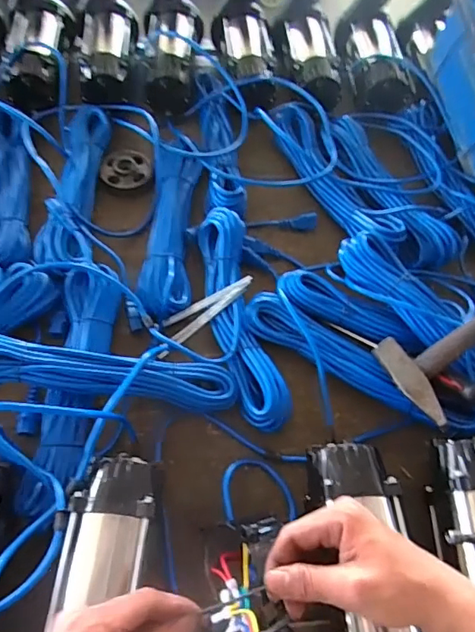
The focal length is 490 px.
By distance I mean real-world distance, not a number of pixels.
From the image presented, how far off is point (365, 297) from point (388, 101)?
19.13 inches

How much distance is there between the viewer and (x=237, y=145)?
84.0 centimetres

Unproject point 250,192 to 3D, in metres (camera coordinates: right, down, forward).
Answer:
(0.023, -0.223, 0.879)

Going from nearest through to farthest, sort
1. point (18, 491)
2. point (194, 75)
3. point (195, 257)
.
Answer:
point (18, 491)
point (195, 257)
point (194, 75)

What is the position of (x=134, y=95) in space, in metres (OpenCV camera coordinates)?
(-0.193, -0.414, 0.910)

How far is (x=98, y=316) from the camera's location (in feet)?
2.218

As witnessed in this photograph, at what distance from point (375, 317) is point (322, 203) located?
0.249 metres

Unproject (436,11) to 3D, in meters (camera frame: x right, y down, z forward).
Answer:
(0.403, -0.616, 0.983)

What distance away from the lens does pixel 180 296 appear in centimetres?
70.3

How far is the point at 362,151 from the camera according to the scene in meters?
0.877

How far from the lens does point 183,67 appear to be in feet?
2.969

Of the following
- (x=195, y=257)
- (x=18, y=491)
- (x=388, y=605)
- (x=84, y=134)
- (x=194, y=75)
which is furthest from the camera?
(x=194, y=75)

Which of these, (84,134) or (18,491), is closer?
(18,491)

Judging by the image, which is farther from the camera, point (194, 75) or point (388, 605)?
point (194, 75)

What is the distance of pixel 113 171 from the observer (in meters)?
0.833

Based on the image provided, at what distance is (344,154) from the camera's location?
2.880ft

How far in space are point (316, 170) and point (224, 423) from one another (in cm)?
48.9

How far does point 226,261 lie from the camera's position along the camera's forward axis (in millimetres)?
726

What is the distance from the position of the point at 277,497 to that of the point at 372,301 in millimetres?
297

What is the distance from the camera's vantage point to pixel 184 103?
909 millimetres

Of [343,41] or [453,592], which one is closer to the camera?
[453,592]

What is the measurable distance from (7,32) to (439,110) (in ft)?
2.873

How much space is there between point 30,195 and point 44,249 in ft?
0.519
